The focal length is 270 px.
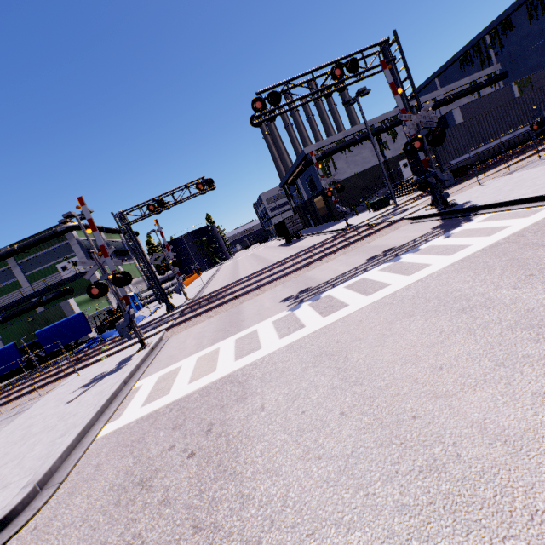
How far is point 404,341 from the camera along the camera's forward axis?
507cm

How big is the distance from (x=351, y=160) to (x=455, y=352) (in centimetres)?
3878

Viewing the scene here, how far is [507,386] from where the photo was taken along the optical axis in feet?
10.8

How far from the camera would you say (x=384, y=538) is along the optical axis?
242 centimetres

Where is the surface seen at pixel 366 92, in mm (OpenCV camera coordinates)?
(7818, -14964, 22641)

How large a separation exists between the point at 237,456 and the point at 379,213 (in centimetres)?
2430

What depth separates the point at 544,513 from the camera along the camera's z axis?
2135 millimetres

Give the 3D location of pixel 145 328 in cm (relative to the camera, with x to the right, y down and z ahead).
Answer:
(-905, 397, 1938)

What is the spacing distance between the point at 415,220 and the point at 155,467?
615 inches

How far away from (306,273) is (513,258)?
9.14 m

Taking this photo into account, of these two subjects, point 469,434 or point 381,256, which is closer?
point 469,434

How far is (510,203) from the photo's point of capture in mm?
10023

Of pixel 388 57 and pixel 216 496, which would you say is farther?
pixel 388 57

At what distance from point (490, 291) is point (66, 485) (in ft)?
30.2

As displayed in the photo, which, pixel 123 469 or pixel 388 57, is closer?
pixel 123 469

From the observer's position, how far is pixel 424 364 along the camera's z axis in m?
4.25

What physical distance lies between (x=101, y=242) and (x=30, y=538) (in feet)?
35.2

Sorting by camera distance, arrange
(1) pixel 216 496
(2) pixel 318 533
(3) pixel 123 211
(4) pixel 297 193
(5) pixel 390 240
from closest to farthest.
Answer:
(2) pixel 318 533, (1) pixel 216 496, (5) pixel 390 240, (3) pixel 123 211, (4) pixel 297 193

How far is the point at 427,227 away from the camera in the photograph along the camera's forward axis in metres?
12.7

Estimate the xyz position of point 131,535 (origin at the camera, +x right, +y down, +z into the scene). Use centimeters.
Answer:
(-187, 348, 361)

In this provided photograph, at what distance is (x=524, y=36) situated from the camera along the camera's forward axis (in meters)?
34.9

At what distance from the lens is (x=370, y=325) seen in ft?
20.3

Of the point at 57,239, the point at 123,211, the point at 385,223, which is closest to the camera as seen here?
the point at 385,223
